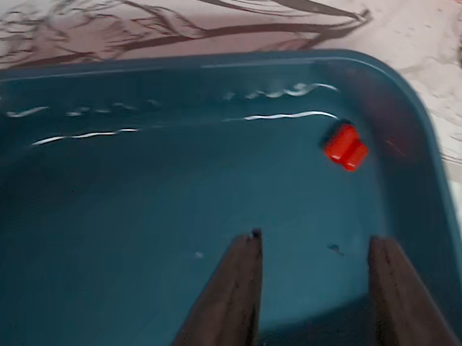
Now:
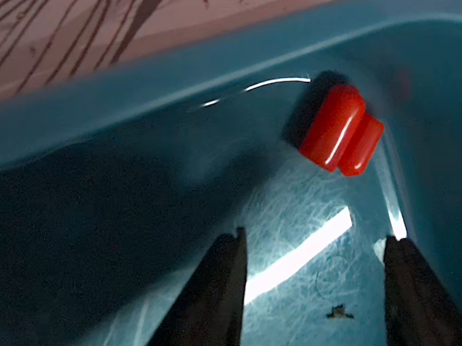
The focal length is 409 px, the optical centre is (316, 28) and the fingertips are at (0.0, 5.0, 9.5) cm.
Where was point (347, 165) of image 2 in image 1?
[345, 162]
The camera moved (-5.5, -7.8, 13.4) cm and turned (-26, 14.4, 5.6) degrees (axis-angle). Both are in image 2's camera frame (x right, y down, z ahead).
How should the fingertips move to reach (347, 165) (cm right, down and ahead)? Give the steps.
In image 1: (345, 162)
Lens distortion: small
Without the rotation = (345, 162) rotated by (26, -14.4, -5.6) degrees = (244, -27)
Disparity in y = -27 - 165 = -192 px
Pixels from centre = -27 - 28 = -55 px
Depth = (focal length * move down - pixels from centre * move ahead) / disparity = (409 * (-7.8) - (-55) * 13.4) / (-192) = (-3190.2 - (-737)) / (-192) = -2453.2 / (-192) = 12.8 cm
Right of the camera: about 1.0 cm
Down from the camera: about 4.0 cm
Offset = (right, down, depth) - fingertips = (1.0, 4.0, 12.8) - (0.0, 5.0, 9.5) = (1.0, -1.0, 3.3) cm
Between the fingers? no
